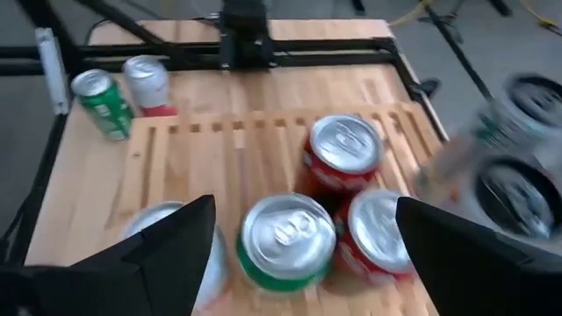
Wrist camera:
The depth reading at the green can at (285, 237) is 17 centimetres.
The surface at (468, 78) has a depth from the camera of 202 centimetres.
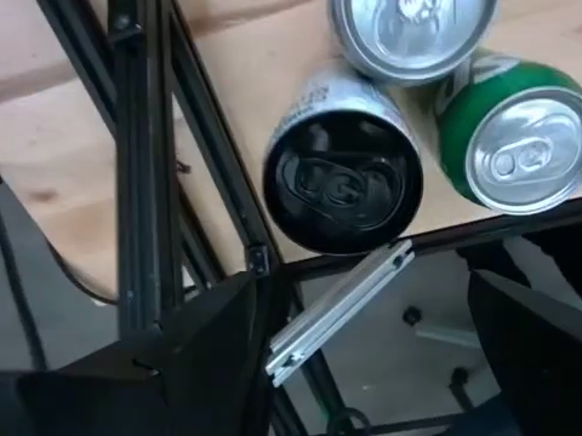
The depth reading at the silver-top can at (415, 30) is 14 centimetres.
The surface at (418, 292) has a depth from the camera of 142 centimetres.
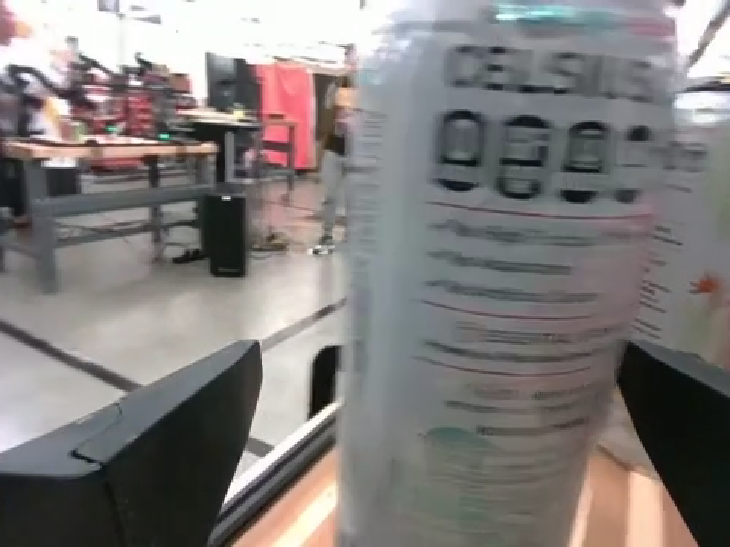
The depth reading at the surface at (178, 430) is 8 centimetres.
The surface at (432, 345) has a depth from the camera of 8 centimetres.
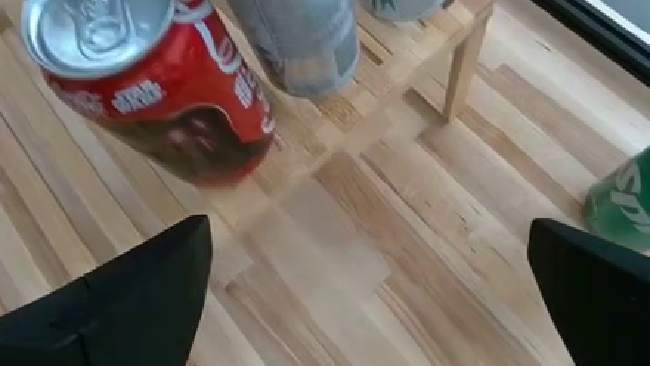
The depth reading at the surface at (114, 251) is 27 centimetres.
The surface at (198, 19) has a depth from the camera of 16 centimetres.
